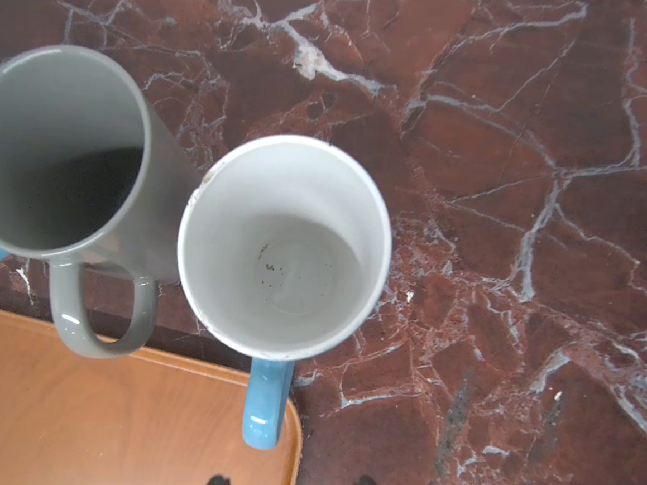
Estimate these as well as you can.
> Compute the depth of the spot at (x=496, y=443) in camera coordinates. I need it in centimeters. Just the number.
23.0
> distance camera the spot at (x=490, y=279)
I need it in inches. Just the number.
9.8
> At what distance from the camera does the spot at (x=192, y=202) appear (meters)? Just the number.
0.144
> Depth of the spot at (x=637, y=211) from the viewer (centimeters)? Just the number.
26.0
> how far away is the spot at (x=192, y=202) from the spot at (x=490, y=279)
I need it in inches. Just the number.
7.5
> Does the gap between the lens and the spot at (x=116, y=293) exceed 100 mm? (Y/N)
Y.
